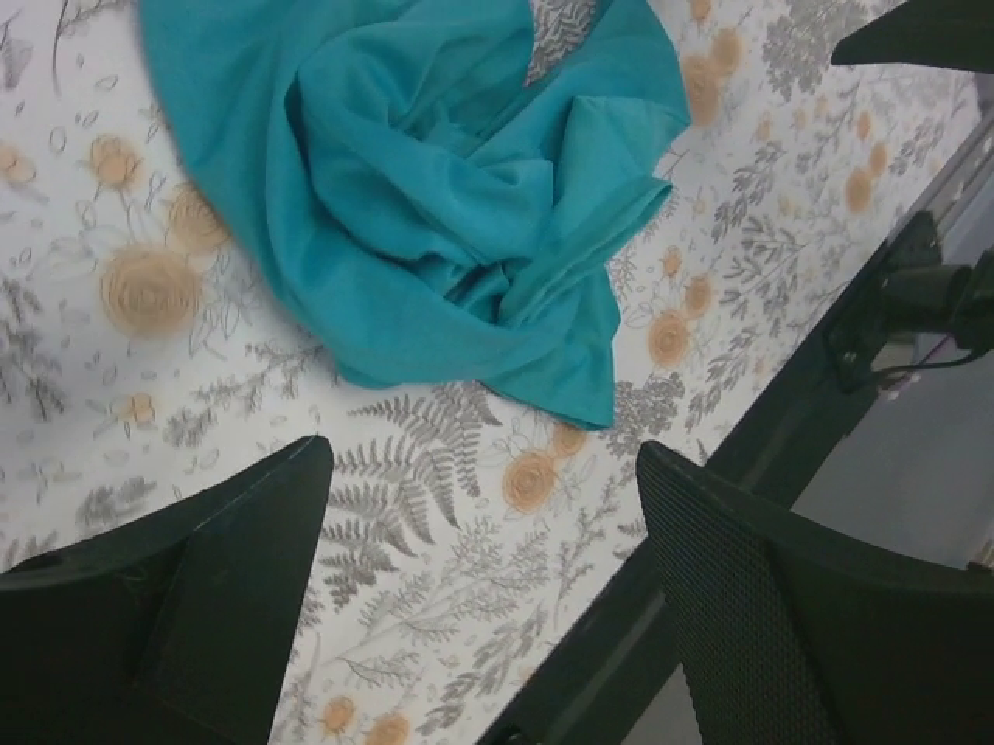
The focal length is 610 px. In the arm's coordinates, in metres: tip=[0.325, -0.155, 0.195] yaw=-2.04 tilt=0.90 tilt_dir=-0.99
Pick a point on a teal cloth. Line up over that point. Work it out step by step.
Teal cloth: at (432, 208)
Spot straight below the gripper: (288, 372)
Error right in the image ≈ 0.034 m
Error up in the image ≈ 0.071 m
Image right, in the arm's axes = (cos(yaw), sin(yaw)) = (cos(-2.04), sin(-2.04)) = (-0.452, -0.892)
Image up, in the arm's axes = (-sin(yaw), cos(yaw)) = (0.892, -0.452)
Move = error right × image right + error up × image up = 0.034 × (-0.452, -0.892) + 0.071 × (0.892, -0.452) = (0.048, -0.062) m
Target = tip + move = (0.325, -0.155) + (0.048, -0.062) = (0.373, -0.217) m
Length of the move = √(0.048² + (-0.062)²) = 0.078 m
Lined up before the move (within 0.02 m)? 0.078 ≥ 0.02, so no
